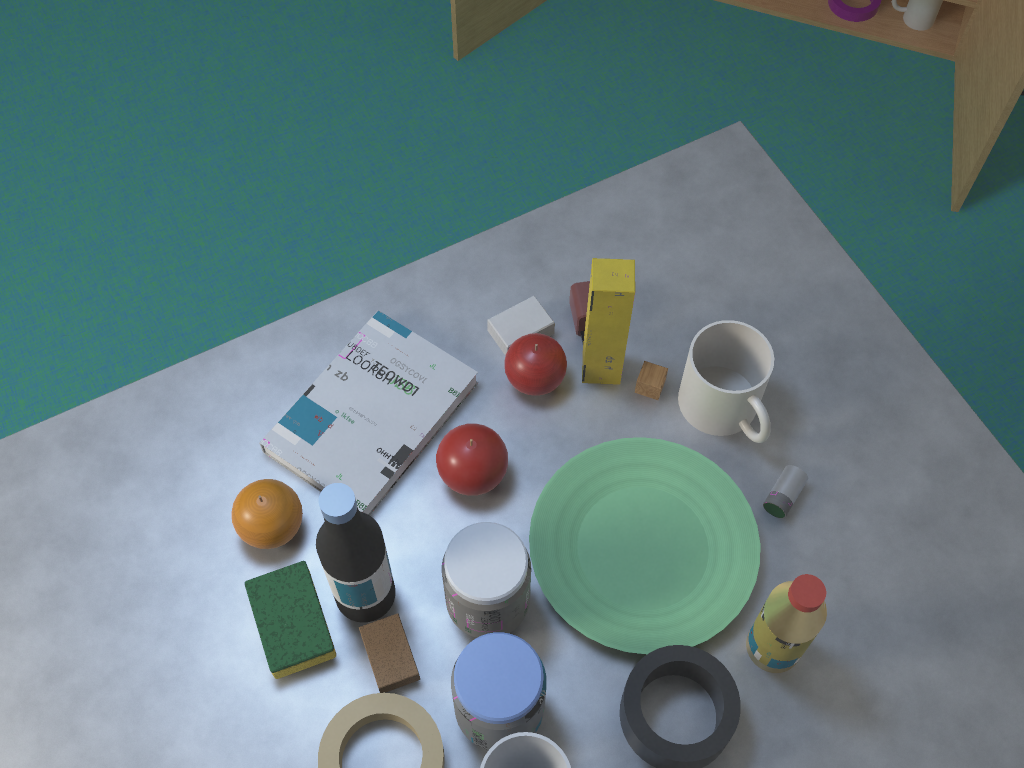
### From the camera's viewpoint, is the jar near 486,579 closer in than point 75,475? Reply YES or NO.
YES.

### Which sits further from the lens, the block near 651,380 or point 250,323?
Point 250,323.

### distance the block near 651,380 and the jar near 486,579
0.32 m.

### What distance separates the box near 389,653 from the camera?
1.16 m.

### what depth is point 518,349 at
1.29 m.

